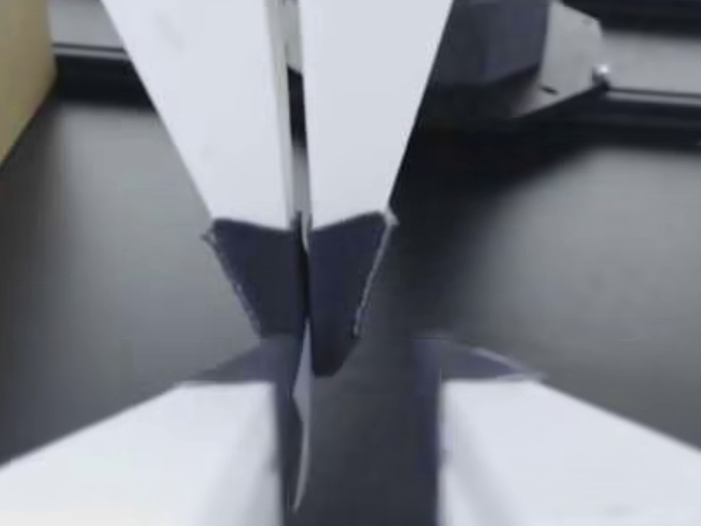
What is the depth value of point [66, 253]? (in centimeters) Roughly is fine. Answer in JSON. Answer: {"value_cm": 52}
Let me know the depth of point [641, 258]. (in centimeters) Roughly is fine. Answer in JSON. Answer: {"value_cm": 53}
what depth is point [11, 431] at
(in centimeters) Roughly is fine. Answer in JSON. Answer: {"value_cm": 42}
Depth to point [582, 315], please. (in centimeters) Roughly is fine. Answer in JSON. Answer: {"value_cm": 49}
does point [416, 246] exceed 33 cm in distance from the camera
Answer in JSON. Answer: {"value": true}
